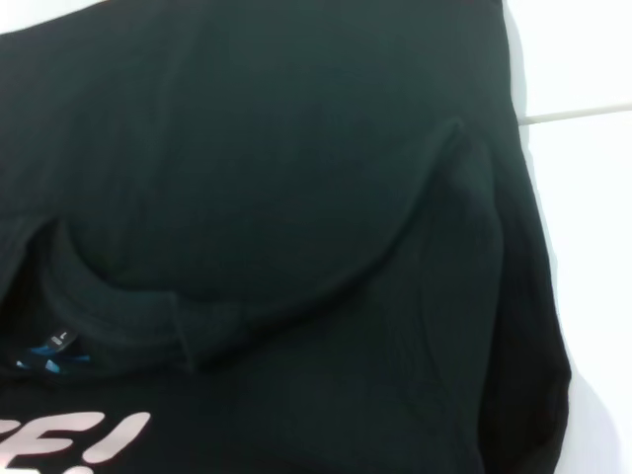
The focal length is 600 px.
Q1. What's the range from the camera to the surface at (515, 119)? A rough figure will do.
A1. 30 cm

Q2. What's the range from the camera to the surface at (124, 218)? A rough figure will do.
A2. 35 cm

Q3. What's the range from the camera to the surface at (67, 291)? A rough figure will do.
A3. 33 cm

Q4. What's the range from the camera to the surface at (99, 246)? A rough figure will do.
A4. 35 cm

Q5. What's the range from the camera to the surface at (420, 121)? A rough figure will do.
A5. 32 cm

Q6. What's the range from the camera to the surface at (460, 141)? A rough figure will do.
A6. 30 cm

